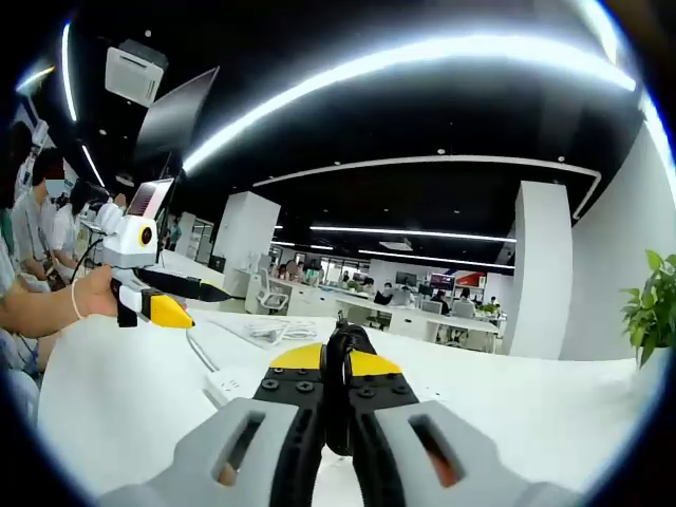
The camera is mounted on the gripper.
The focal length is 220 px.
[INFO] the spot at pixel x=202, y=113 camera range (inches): 96.6
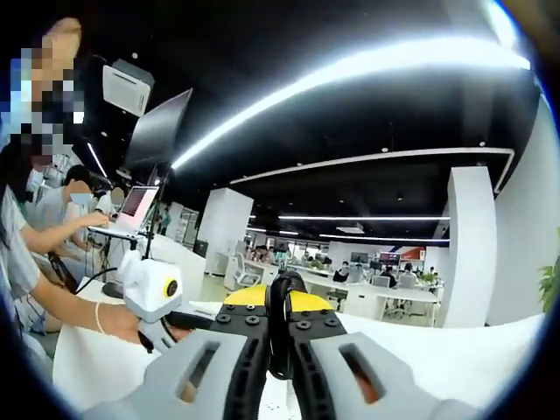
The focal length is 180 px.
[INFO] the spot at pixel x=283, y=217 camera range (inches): 206.4
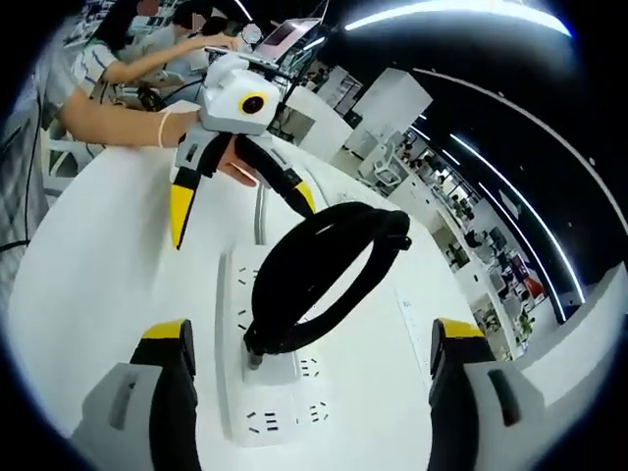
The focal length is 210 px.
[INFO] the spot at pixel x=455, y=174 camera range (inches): 161.1
